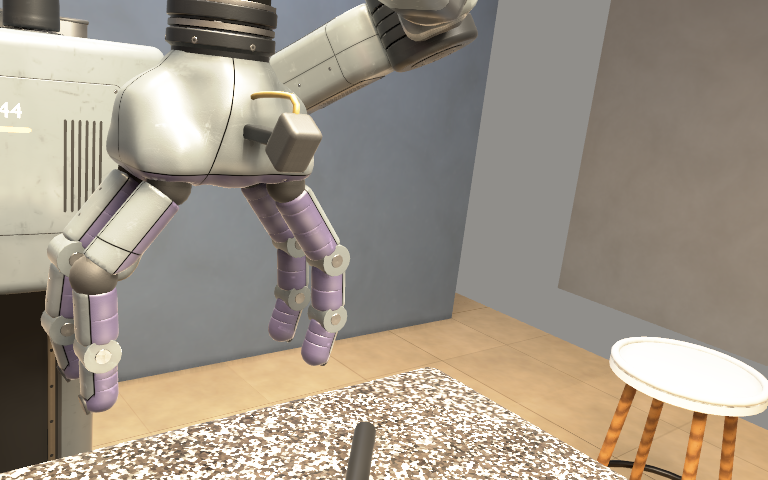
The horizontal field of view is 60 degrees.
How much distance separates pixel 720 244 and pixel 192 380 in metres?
3.15

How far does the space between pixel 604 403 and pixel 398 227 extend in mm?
1348

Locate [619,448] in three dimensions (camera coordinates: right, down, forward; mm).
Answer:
(969, 857, 2733)

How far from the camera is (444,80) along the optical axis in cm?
350.8

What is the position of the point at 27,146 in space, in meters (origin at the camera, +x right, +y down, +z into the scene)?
(-0.400, -0.105, 0.746)

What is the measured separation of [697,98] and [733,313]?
132.5cm

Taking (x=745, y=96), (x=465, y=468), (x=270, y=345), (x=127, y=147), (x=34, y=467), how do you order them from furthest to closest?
(x=745, y=96), (x=270, y=345), (x=465, y=468), (x=34, y=467), (x=127, y=147)

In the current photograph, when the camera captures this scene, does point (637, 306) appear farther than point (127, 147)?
Yes

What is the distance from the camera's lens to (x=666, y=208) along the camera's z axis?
4.28 metres

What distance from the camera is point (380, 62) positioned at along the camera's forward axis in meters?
0.77

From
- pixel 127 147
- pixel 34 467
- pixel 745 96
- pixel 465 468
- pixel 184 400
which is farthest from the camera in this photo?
pixel 745 96

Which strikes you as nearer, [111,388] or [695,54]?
[111,388]

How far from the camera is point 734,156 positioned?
3.94 meters

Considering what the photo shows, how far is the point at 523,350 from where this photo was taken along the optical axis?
3.66 m

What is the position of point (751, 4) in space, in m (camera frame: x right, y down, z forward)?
(2.108, -1.351, 3.813)

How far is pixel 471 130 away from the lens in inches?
146.91

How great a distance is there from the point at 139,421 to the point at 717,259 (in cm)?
337.9

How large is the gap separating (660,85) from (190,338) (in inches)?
128.59

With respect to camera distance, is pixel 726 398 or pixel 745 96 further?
pixel 745 96

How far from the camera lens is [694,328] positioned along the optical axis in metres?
4.18

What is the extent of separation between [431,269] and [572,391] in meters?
1.04

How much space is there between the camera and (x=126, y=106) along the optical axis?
342 millimetres

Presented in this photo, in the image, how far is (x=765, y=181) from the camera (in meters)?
3.81
